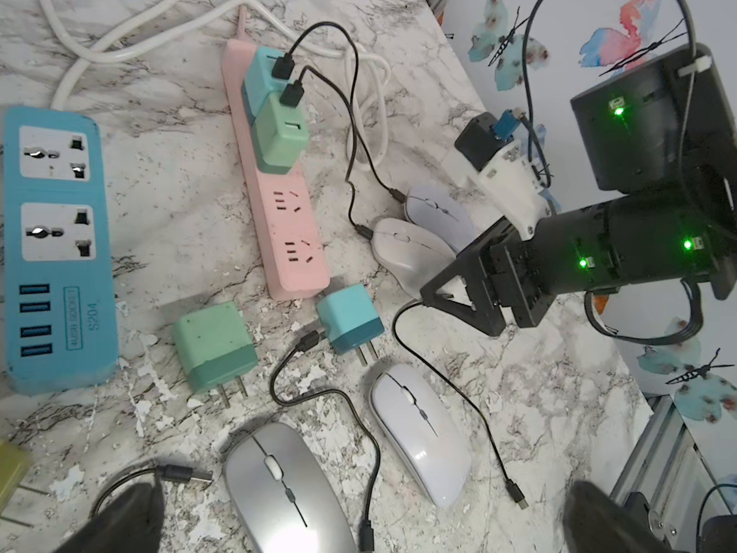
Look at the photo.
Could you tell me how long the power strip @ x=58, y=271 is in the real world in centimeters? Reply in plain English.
Based on the photo, the length of the power strip @ x=58, y=271 is estimated at 16cm.
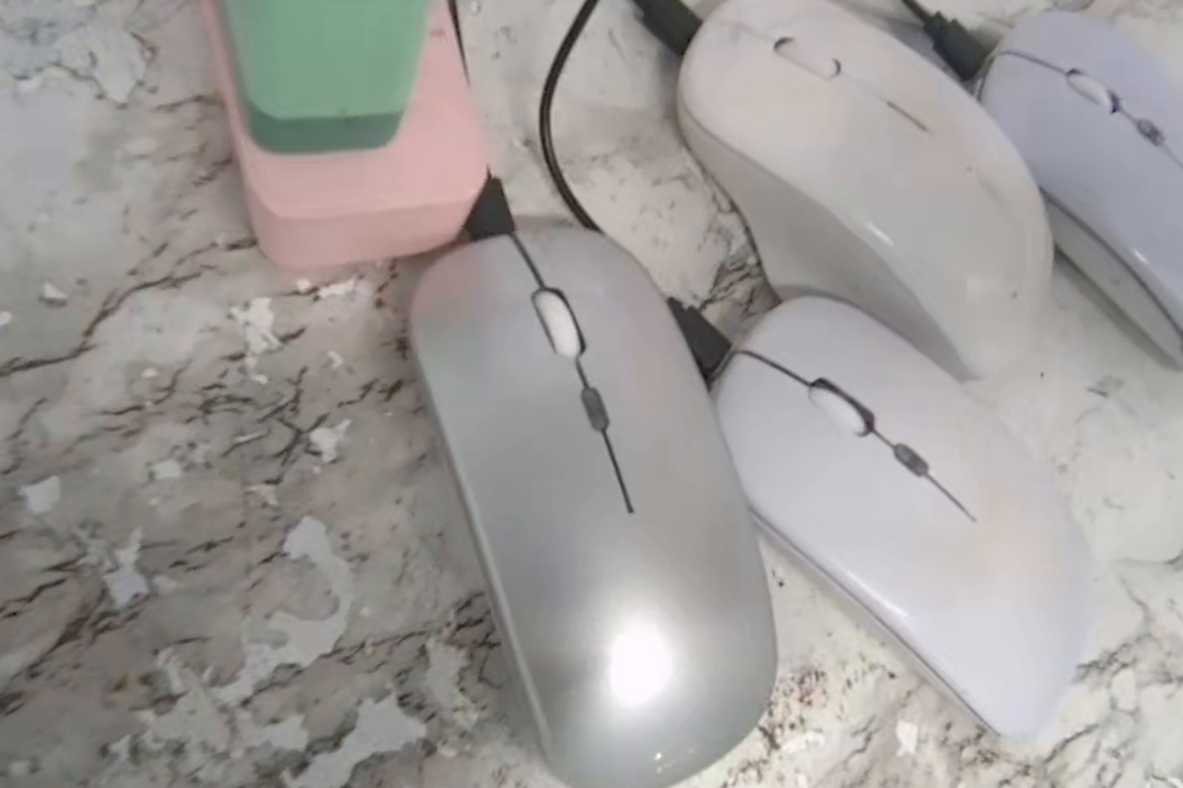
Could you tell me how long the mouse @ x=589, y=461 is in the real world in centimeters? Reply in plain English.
Based on the photo, the length of the mouse @ x=589, y=461 is estimated at 11cm.
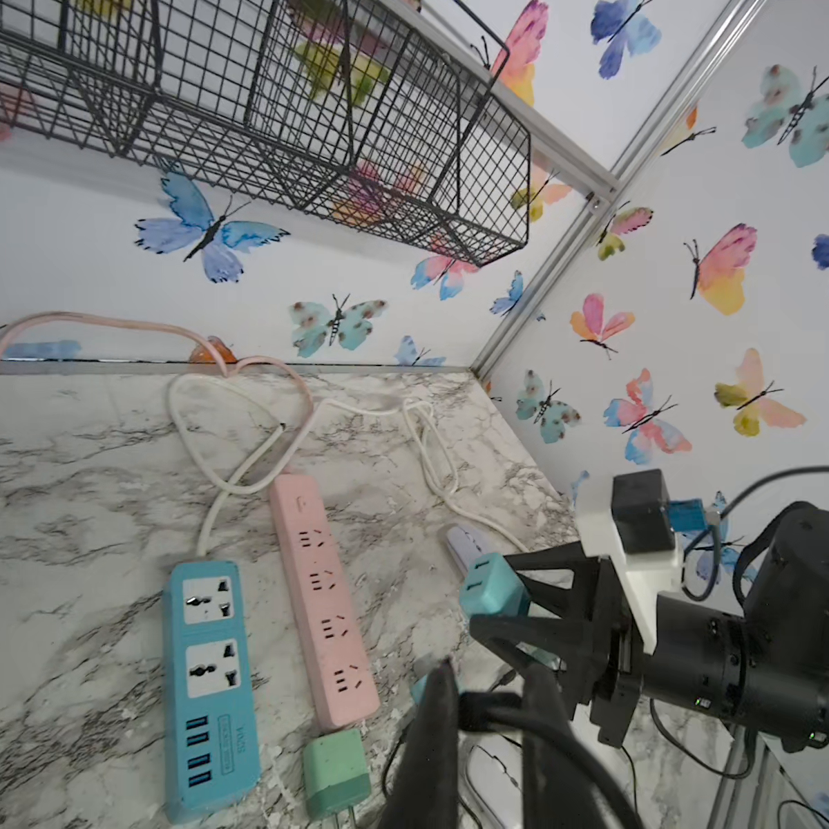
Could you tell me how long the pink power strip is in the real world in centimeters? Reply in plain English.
Based on the photo, the length of the pink power strip is estimated at 23cm.
